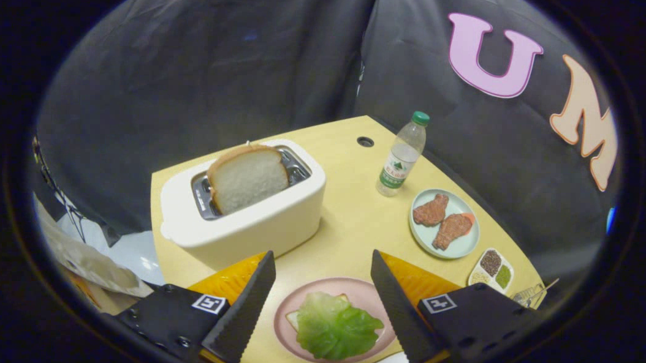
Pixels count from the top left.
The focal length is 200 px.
Checking: how far is the spot at pixel (350, 186) from my camera right now? (in mm)
About 465 mm.
Checking: how far is the pink plate at (355, 290) from my camera right now? (in mm)
About 276 mm.
Checking: how far is the yellow table at (350, 230) from my camera right now? (in mm)
About 380 mm.
Checking: how far is the pale blue plate at (461, 248) from my camera right now? (in mm)
About 346 mm.
Checking: how far is the white toaster at (252, 217) from my camera right now? (in mm)
About 196 mm.
Checking: how far is the spot at pixel (272, 91) from my camera right now? (in mm)
About 625 mm.
